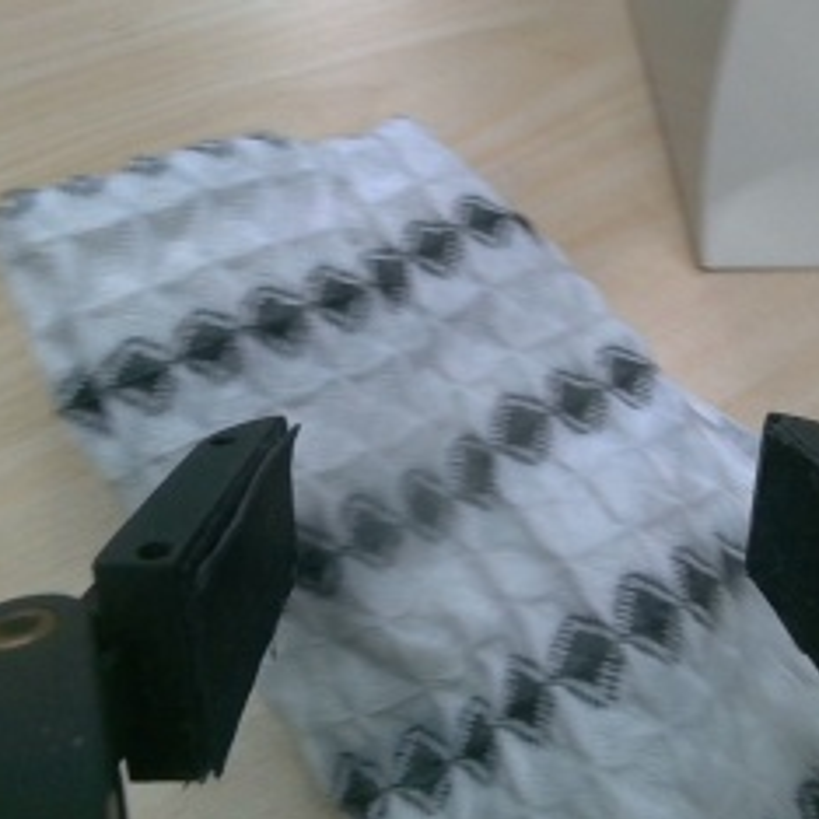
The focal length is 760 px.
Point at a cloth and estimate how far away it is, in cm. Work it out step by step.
Location: (498, 404)
Edges: (262, 689), (684, 388)
Size in the image = sqrt((684 - 262)^2 + (689 - 388)^2) = 518 px
Actual size: about 9.0 cm
Depth = focal length * actual size / size in the image = 760 * 9.0 / 518 = 13.2 cm
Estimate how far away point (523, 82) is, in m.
0.187
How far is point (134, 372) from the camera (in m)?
0.134
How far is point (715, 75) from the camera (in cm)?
19.2
